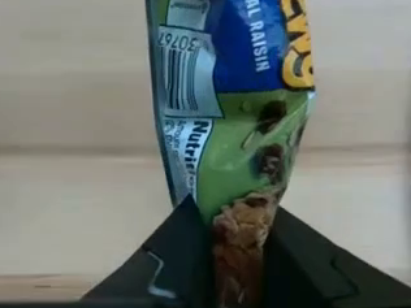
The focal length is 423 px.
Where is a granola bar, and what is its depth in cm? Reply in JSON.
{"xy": [233, 56], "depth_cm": 8.3}
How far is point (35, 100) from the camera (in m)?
0.165
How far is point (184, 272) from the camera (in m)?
0.065
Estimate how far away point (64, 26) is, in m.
0.159
